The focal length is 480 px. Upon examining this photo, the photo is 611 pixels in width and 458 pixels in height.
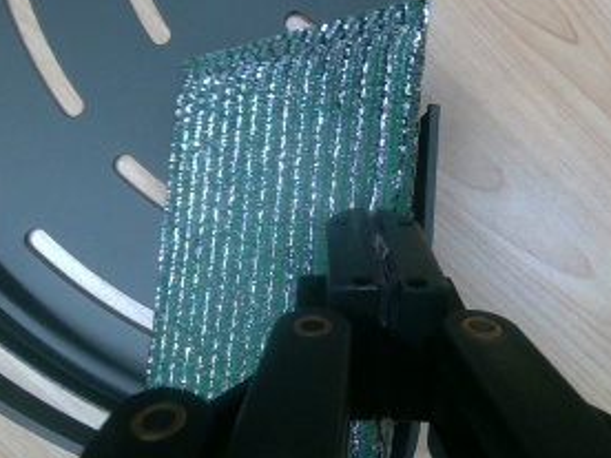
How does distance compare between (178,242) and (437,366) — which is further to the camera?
(178,242)

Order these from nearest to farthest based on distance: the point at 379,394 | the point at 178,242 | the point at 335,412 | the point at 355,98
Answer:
the point at 335,412, the point at 379,394, the point at 355,98, the point at 178,242

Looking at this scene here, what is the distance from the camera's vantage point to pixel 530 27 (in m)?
0.183

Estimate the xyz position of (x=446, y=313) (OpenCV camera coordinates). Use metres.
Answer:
(0.023, 0.014, 0.078)

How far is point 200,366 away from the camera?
0.160m

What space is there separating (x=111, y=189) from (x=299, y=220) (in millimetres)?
78

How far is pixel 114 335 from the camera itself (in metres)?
0.174

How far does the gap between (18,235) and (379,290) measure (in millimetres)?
146

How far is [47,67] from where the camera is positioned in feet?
0.568

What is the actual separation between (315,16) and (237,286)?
103 millimetres

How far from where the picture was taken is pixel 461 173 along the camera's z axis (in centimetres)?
18.2

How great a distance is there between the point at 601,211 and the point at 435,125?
87mm

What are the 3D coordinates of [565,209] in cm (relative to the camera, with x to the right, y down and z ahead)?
(10.2, -0.8, 18.4)

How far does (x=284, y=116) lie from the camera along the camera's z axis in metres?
0.145

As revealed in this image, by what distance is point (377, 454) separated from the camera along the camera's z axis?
9.1cm

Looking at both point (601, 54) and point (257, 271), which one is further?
point (601, 54)

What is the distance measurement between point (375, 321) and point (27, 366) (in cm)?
13.4

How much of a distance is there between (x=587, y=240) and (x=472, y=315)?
0.139 m

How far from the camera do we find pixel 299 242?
0.446 ft

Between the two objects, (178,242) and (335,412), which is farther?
(178,242)

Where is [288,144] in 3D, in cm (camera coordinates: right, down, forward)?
(-0.5, -2.5, 14.2)

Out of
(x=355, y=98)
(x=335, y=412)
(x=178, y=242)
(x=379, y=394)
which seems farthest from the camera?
(x=178, y=242)

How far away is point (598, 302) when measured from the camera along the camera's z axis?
18.5 cm
